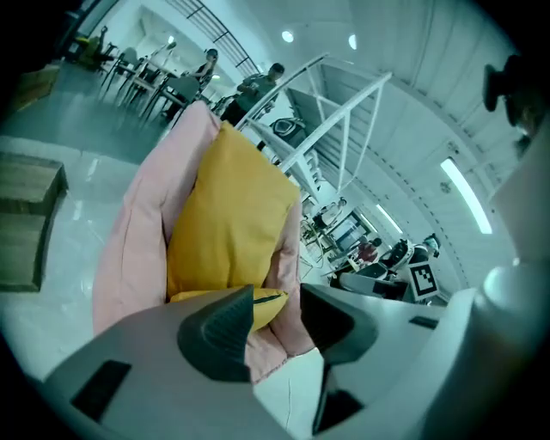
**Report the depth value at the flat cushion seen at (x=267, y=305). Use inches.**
13.1 in

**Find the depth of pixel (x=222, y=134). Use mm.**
296 mm

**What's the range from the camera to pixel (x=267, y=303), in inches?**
13.1 in

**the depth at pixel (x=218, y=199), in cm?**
29.0 cm

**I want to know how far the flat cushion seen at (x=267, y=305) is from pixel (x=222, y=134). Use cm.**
49.0 cm

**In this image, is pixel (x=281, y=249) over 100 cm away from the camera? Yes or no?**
no

